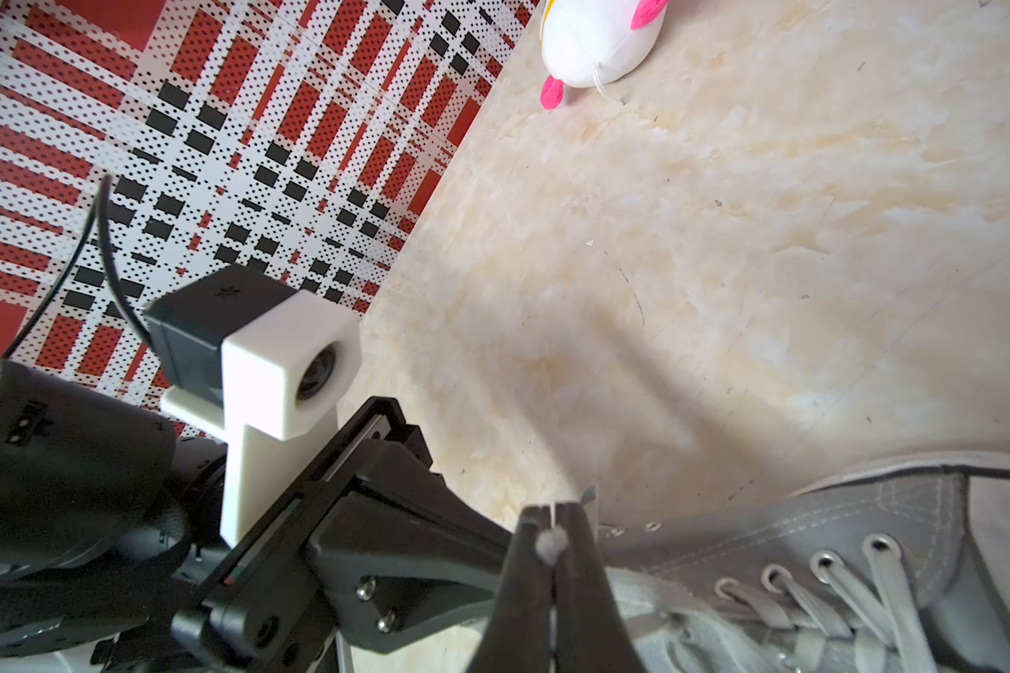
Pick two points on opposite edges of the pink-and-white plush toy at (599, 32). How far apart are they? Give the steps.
Real size ≈ 9.5 cm
Opposite edges: (540, 32), (660, 32)
Apparent size = 660 - 540 = 120 px
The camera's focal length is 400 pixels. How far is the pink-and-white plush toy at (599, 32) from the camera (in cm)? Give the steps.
Depth = focal length · real size / apparent size = 400 · 9.5 / 120 = 31.7 cm
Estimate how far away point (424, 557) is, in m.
0.14
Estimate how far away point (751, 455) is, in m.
0.19
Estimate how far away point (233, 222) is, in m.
0.51
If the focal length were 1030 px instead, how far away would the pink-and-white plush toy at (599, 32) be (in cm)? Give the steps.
Depth = focal length · real size / apparent size = 1030 · 9.5 / 120 = 81.5 cm
